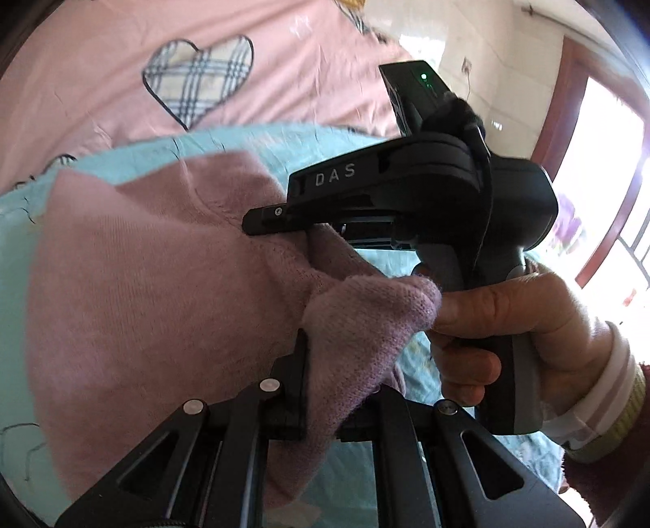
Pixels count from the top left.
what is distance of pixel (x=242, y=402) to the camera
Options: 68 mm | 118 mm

68 mm

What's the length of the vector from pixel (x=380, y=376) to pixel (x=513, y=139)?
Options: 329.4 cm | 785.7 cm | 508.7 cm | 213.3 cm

213.3 cm

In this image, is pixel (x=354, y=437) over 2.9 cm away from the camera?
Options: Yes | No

Yes

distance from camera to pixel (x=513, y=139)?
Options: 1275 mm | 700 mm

1275 mm

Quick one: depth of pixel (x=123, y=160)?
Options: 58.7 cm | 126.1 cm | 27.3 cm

27.3 cm

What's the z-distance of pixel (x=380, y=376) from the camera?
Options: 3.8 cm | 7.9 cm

7.9 cm

